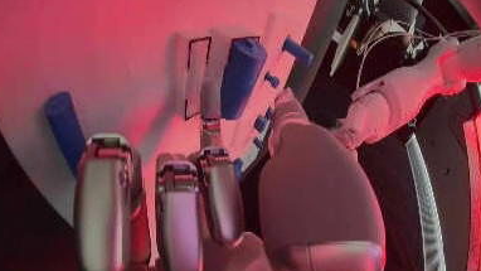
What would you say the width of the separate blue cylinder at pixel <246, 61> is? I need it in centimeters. About 2.6 cm.
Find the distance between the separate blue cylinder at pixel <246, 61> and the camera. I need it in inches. About 5.0 in.
